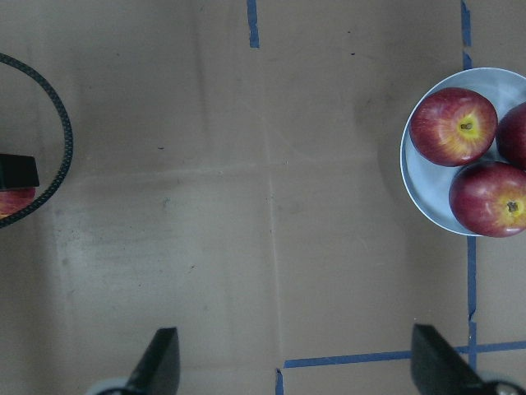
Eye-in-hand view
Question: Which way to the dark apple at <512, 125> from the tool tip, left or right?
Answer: Right

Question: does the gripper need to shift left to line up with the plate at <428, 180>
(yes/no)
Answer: No

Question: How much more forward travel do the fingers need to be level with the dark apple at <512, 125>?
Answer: Around 231 millimeters

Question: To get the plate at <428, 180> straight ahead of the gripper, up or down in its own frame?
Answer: Up

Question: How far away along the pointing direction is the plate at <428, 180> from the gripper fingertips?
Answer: Around 266 millimeters

